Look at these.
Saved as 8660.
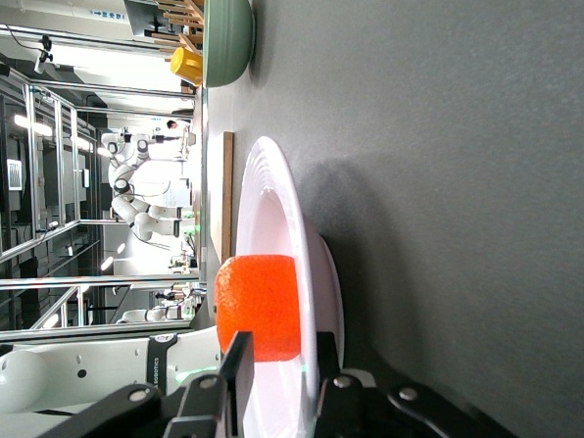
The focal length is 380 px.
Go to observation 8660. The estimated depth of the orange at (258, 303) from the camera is 8.0 inches.
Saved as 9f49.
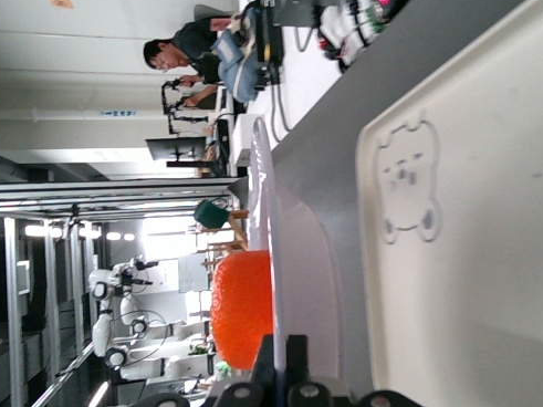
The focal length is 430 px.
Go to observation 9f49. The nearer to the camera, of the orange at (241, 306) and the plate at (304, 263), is the plate.
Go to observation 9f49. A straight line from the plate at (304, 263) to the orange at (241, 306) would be 1.8 inches long.
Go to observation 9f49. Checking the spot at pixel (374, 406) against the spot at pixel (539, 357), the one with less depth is the spot at pixel (374, 406).
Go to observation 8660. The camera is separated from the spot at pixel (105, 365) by 27.5 inches.
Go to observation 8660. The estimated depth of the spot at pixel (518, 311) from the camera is 3.6 inches.
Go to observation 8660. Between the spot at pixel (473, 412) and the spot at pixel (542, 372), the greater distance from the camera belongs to the spot at pixel (473, 412).
